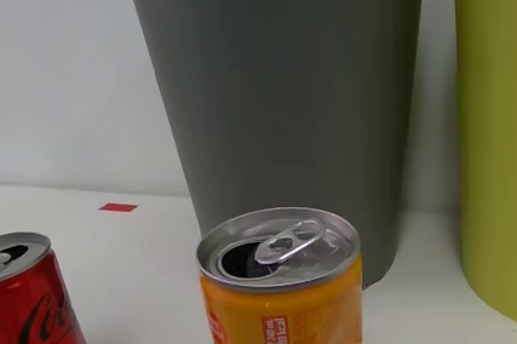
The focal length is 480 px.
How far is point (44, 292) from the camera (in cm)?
22.6
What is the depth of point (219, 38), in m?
0.254
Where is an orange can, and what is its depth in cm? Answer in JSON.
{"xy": [283, 308], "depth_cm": 13.0}
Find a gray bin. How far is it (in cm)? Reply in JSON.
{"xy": [311, 74], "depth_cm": 26.2}
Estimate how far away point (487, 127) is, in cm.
27.1
